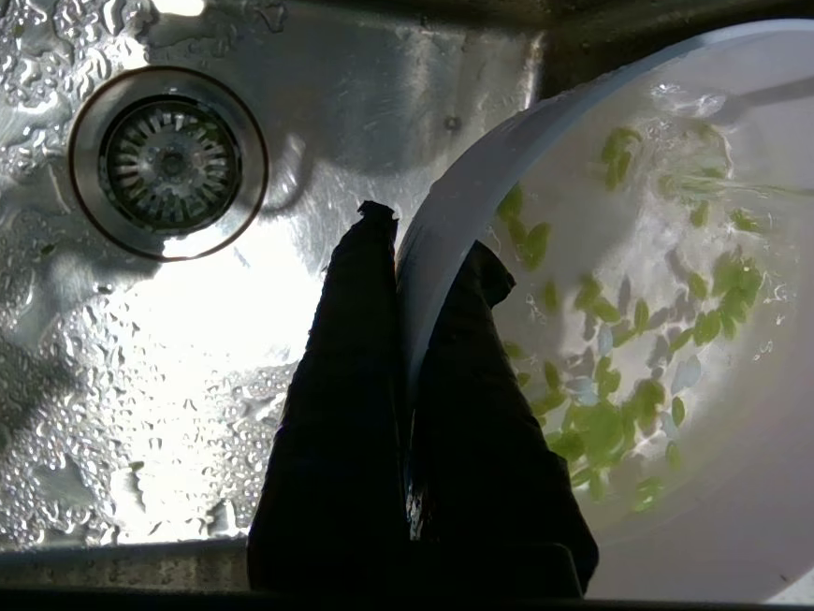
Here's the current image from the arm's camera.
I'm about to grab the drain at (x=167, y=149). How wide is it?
12.0 centimeters

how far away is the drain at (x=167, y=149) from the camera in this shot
38.5 centimeters

